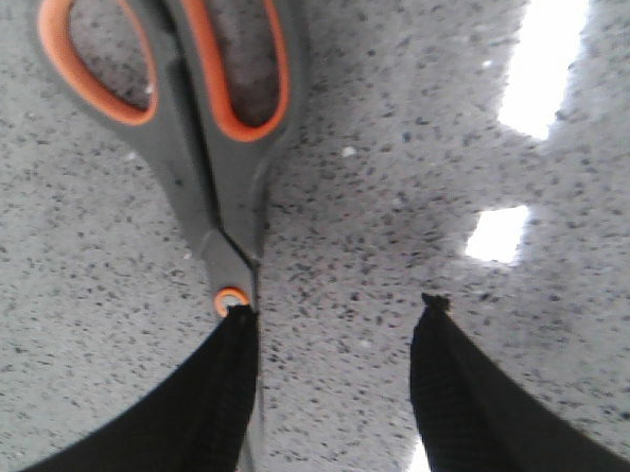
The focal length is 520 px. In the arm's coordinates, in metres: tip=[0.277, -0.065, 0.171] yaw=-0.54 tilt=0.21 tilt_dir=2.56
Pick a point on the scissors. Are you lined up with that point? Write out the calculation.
Scissors: at (210, 159)
Spot straight below the gripper: (367, 246)
Offset right in the picture ≈ -0.048 m
Offset up in the picture ≈ 0.026 m
Picture right, in the arm's axes = (cos(yaw), sin(yaw)) = (cos(-0.54), sin(-0.54)) = (0.858, -0.514)
Picture up, in the arm's axes = (-sin(yaw), cos(yaw)) = (0.514, 0.858)
Move = offset right * picture right + offset up * picture up = -0.048 * (0.858, -0.514) + 0.026 * (0.514, 0.858) = (-0.028, 0.047) m
Goal = tip + move = (0.277, -0.065) + (-0.028, 0.047) = (0.249, -0.018) m
Distance to move = sqrt((-0.028)^2 + 0.047^2) = 0.055 m
Lined up (within 0.02 m)? 0.055 >= 0.02, so no
